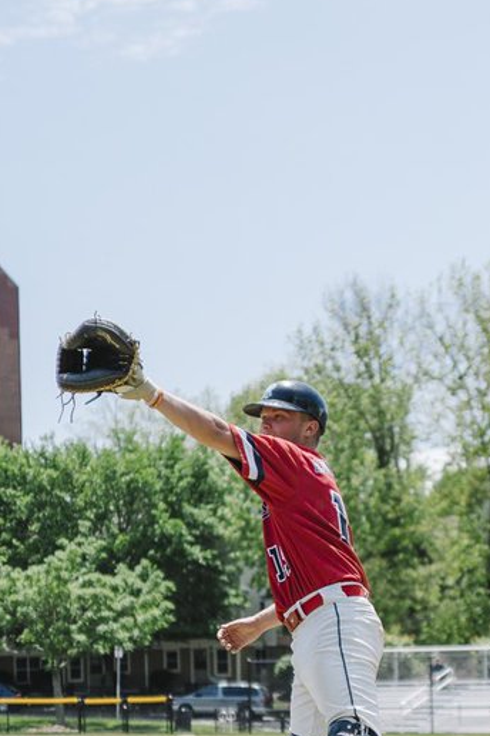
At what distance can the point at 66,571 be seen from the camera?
48.8 metres

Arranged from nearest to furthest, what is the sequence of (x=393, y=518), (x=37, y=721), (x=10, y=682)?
1. (x=37, y=721)
2. (x=393, y=518)
3. (x=10, y=682)

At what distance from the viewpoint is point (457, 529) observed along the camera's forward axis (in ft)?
186

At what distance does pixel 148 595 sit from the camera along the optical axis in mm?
49353

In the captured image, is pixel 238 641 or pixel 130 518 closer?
pixel 238 641

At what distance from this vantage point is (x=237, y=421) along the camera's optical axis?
56454 millimetres

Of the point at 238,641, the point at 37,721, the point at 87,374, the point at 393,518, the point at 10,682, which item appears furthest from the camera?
the point at 10,682

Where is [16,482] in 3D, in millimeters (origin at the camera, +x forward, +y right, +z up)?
(58227, -8610, -4322)

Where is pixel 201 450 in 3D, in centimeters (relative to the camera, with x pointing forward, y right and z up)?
(5880, -164, -310)

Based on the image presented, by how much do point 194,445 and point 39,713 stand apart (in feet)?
46.7

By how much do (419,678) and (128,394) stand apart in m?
37.6

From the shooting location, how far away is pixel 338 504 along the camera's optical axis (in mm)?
6516

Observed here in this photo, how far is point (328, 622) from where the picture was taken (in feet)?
20.8

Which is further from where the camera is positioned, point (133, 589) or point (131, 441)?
point (131, 441)

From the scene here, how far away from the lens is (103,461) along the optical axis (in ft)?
189

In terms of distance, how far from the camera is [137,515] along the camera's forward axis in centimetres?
5732

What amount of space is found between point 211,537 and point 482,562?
33.0 feet

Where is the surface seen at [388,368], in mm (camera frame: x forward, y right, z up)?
(59360, 5367, -61)

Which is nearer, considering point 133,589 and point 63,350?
point 63,350

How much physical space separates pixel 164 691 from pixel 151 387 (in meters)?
60.8

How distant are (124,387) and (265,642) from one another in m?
66.6

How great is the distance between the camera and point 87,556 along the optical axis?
52852 millimetres

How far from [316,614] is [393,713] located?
36.4 metres
